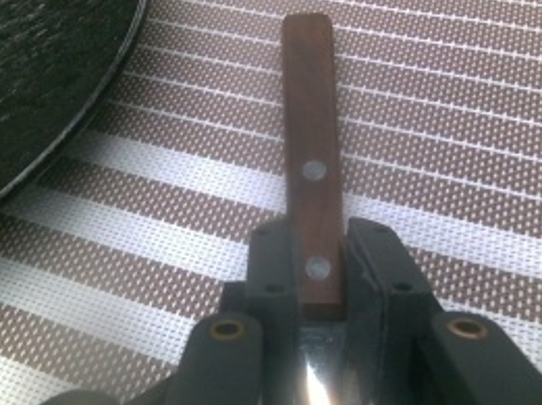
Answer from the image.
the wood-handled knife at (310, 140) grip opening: 1.2 cm
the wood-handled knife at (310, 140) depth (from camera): 10.3 cm
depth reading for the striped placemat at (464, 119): 12.7 cm
